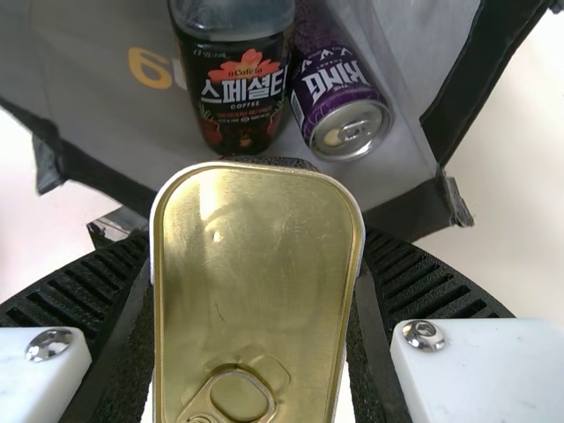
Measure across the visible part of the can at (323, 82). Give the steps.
Real size ≈ 5.1 cm
Endpoints: (291, 102), (360, 60)
Size in the image = √((360 - 291)² + (102 - 60)²) = 81 px
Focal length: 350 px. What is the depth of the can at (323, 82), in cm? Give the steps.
Depth = focal length × real size / size in the image = 350 × 5.1 / 81 = 22.0 cm
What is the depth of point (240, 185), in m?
0.09
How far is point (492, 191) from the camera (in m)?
0.27
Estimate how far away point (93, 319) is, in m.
0.07
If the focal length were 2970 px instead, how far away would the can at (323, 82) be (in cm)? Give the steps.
Depth = focal length × real size / size in the image = 2970 × 5.1 / 81 = 187.0 cm
